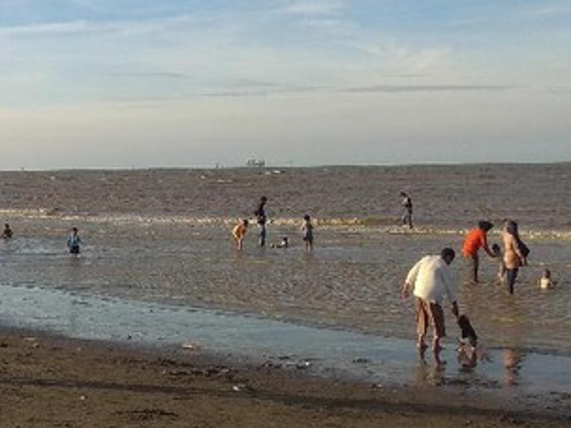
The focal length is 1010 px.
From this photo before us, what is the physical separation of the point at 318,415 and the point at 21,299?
12.2 m

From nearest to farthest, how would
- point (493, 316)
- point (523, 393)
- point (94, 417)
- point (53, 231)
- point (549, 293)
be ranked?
point (94, 417) < point (523, 393) < point (493, 316) < point (549, 293) < point (53, 231)

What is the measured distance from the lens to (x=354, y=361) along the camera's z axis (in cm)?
1397

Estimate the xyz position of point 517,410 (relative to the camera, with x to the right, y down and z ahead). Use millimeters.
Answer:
(2446, 2081, 11093)

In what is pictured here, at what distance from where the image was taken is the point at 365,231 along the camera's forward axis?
43.9 m

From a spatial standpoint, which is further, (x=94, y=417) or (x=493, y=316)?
(x=493, y=316)

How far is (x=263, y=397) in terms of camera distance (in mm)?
11297

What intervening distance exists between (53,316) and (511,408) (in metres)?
9.99

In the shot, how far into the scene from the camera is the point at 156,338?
626 inches

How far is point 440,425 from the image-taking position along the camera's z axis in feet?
33.4

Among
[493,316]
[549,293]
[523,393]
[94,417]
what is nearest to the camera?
[94,417]

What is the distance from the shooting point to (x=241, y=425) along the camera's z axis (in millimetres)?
9719

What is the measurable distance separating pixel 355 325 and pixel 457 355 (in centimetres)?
329

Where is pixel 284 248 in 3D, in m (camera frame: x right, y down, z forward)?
(-0.07, 1.19, 34.99)

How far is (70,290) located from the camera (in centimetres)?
2290

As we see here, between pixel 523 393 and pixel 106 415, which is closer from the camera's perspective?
pixel 106 415

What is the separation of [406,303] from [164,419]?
10.8 m

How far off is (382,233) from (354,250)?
8635 millimetres

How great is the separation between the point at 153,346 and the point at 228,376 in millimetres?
2828

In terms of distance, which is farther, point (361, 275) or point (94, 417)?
point (361, 275)

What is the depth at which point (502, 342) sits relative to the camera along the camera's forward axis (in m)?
15.9

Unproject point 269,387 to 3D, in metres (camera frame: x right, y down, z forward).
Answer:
(-0.20, 2.03, 11.92)

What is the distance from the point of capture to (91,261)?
29.9 metres
